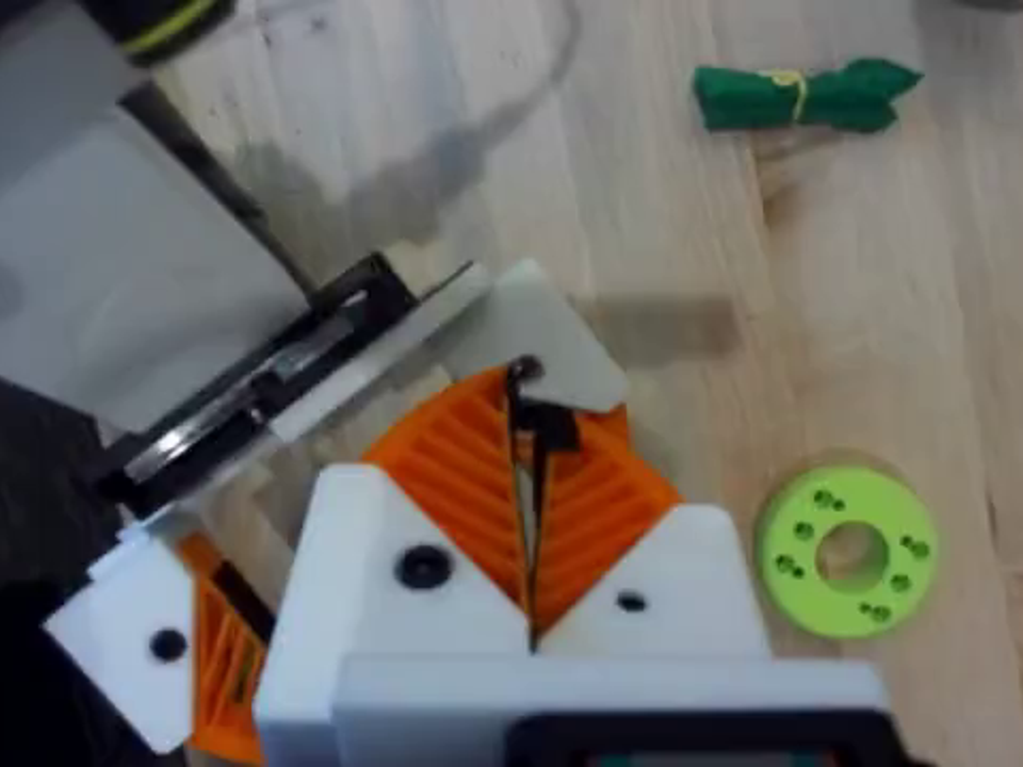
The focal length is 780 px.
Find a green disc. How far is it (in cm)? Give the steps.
Pixel: (851, 606)
Opposite edges: (755, 552), (936, 552)
Span in pixels = 936 − 755 = 181 px
True span ≈ 9.2 cm
Distance = focal length × true span / span in pixels = 780 × 9.2 / 181 = 39.6 cm
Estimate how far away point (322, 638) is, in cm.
12.5
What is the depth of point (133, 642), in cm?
22.5
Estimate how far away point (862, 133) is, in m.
0.394
